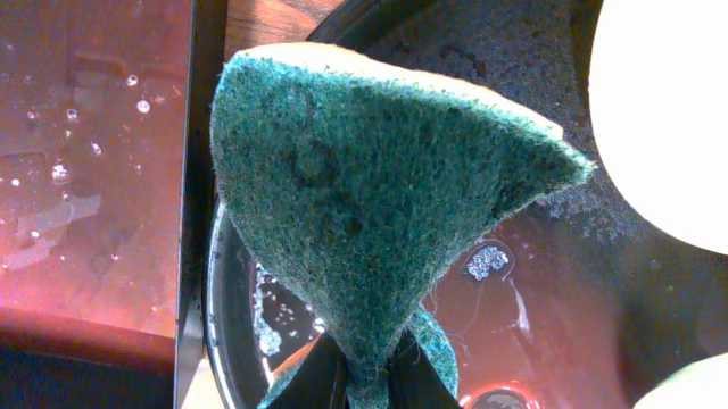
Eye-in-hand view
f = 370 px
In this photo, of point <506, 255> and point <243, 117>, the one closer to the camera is point <243, 117>.
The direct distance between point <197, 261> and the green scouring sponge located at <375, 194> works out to 12.6 centimetres.
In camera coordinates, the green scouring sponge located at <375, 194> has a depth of 6.2 centimetres.
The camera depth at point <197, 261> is 15.9 centimetres.
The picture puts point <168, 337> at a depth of 19.8 centimetres.
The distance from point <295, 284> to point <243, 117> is 3.4 centimetres.
